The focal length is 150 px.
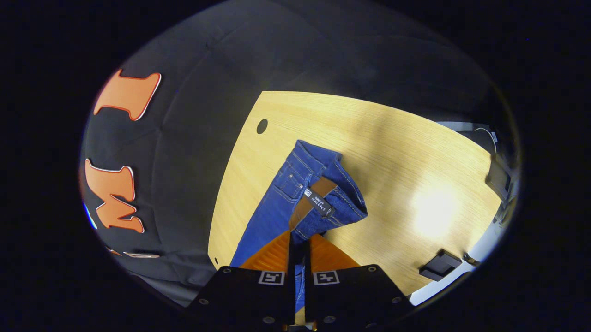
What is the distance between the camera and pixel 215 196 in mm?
567

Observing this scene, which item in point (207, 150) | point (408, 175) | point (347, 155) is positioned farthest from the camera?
point (207, 150)

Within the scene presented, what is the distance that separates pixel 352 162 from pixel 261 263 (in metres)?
0.212

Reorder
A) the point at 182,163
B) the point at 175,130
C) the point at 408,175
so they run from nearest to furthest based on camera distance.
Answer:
the point at 408,175
the point at 175,130
the point at 182,163

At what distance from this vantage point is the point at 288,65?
417 millimetres

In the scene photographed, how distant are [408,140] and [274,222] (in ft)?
1.053

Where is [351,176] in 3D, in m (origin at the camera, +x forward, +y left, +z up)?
(0.229, -0.089, -0.013)

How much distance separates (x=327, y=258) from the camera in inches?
3.24

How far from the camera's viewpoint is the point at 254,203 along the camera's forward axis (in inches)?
14.92

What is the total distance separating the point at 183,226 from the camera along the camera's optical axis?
46.9 centimetres

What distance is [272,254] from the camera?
3.44 inches

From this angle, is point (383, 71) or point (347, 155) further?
point (383, 71)

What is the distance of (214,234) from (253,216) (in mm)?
422

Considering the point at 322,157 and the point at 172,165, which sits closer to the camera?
the point at 322,157

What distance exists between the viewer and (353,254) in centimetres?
19.3

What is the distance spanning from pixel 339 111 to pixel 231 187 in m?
0.441

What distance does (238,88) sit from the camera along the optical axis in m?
0.402

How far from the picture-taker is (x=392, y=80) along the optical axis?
0.427 m

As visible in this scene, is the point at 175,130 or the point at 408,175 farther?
the point at 175,130

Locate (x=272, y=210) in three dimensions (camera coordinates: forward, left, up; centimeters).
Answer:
(32.4, 5.5, -10.8)

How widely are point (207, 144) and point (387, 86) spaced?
0.796 meters

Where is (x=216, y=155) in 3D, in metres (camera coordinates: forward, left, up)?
(0.483, 0.294, 0.060)
